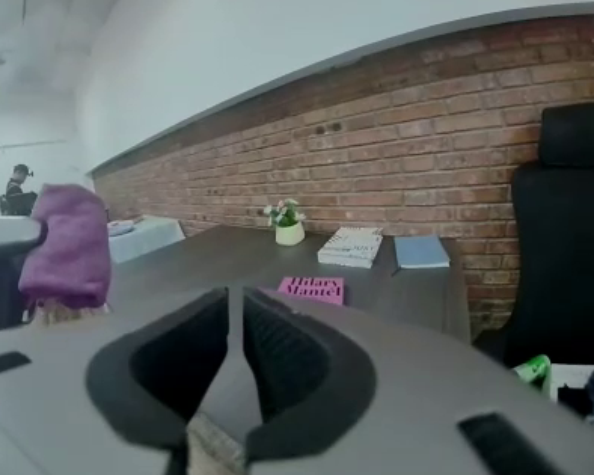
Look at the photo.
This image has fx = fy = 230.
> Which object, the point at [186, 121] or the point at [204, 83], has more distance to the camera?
The point at [186, 121].
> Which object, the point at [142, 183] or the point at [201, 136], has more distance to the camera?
The point at [142, 183].
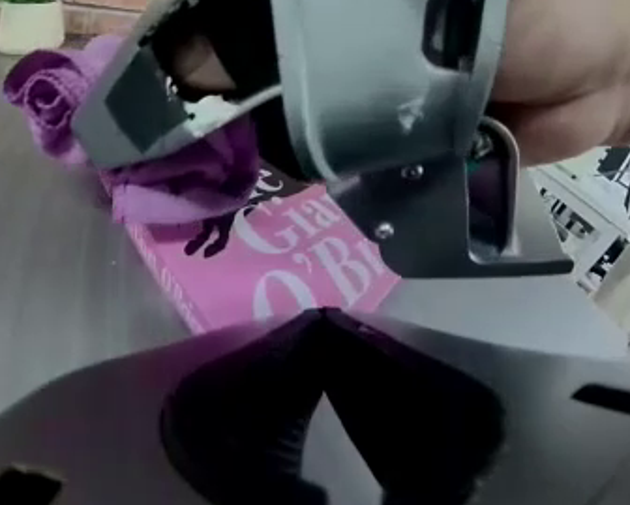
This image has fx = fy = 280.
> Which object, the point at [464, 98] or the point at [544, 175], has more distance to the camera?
The point at [544, 175].
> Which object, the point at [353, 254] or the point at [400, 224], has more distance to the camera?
The point at [353, 254].
